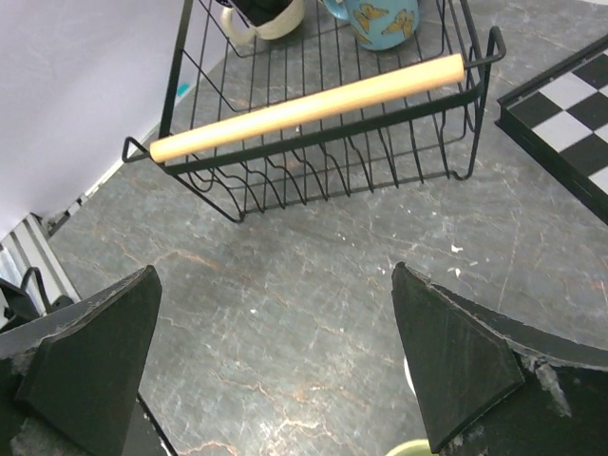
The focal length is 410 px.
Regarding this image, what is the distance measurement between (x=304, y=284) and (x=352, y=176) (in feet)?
0.477

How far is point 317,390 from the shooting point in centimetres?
40.5

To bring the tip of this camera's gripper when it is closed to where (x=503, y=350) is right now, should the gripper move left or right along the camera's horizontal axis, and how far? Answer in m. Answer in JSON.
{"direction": "right", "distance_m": 0.048}

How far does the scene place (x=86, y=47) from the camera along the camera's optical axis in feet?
1.992

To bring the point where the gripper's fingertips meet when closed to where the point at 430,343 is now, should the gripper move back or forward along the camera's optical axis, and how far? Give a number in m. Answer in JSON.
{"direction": "back", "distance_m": 0.035}

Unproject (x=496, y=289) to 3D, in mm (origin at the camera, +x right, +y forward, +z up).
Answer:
(181, 397, -58)

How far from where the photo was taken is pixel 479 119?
0.370m

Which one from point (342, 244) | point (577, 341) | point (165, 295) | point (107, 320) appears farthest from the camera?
point (165, 295)

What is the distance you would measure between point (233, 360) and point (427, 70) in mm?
342

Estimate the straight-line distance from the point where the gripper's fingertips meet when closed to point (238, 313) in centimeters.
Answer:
33.7

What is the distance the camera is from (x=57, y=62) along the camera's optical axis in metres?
0.590

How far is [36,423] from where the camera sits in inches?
2.79

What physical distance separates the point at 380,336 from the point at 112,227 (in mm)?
425

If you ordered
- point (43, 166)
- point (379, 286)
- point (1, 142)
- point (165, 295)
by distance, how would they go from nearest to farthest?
point (379, 286) < point (165, 295) < point (1, 142) < point (43, 166)

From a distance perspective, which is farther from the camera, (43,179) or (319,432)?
(43,179)

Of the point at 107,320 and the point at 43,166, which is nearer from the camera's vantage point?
the point at 107,320

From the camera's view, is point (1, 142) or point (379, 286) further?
point (1, 142)

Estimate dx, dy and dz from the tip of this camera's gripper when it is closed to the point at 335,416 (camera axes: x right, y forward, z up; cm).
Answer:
(4.0, 24.0, -16.1)

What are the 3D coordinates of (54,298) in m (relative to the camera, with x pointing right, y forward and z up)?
(-0.364, 0.574, -0.103)

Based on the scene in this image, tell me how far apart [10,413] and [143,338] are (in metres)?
0.064

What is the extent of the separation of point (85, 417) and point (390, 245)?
0.388 metres

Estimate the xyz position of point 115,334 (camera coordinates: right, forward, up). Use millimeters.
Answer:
(-50, 105, -28)

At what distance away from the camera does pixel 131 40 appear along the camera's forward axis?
647mm

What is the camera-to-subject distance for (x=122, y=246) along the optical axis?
22.76 inches

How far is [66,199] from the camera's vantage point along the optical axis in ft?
2.338

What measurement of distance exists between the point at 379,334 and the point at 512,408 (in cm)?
34.5

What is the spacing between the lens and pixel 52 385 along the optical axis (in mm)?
76
